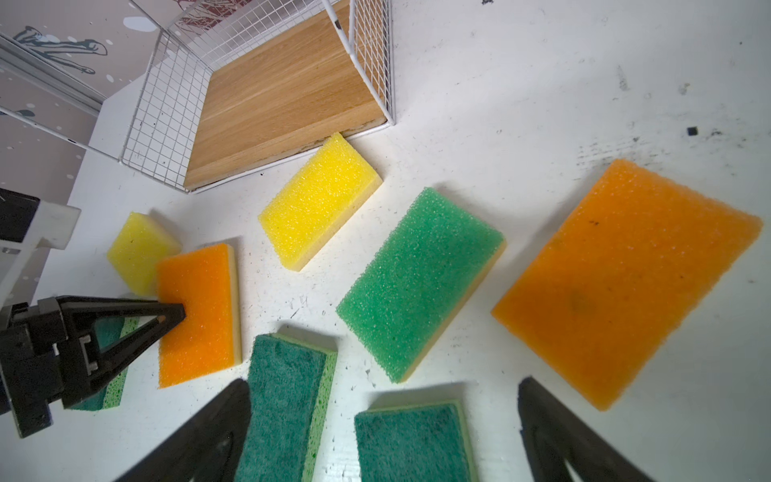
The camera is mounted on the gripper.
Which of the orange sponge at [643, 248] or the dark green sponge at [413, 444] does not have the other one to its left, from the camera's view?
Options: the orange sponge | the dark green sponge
the dark green sponge
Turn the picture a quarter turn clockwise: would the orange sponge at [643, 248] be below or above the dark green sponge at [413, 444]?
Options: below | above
below
